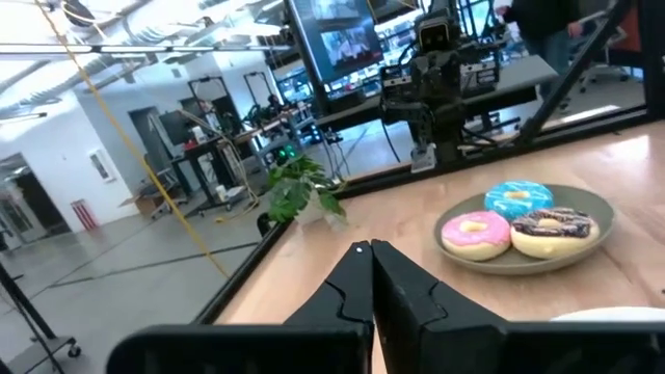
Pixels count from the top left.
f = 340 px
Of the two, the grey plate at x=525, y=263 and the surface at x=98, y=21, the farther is the surface at x=98, y=21.
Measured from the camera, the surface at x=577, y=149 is 0.58 metres away.
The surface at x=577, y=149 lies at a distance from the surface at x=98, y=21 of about 5.13 metres.
